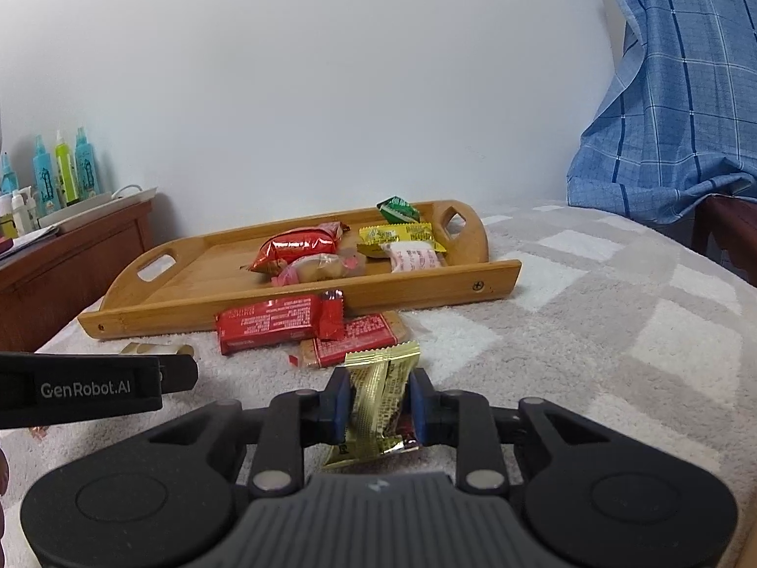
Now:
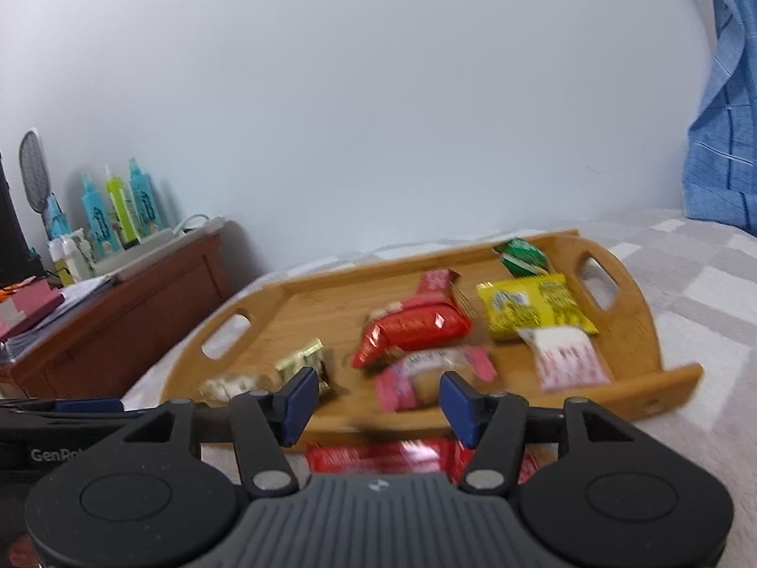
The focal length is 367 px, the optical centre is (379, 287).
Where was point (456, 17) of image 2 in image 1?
[380, 27]
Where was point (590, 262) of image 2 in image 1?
[455, 216]
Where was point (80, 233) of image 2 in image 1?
[27, 190]
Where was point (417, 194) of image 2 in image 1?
[326, 176]
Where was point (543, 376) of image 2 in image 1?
[393, 268]
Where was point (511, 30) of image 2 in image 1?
[426, 41]
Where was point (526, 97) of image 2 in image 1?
[430, 98]
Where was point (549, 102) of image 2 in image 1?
[450, 104]
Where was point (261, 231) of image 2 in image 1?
[187, 203]
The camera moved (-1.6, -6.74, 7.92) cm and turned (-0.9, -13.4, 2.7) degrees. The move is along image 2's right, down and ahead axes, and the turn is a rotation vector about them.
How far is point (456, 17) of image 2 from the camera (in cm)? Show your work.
In image 1: (380, 27)
Lens distortion: too large to triangulate
Estimated depth: about 46.8 cm
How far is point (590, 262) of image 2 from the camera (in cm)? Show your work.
In image 1: (455, 216)
Lens distortion: too large to triangulate
Estimated depth: about 28.3 cm
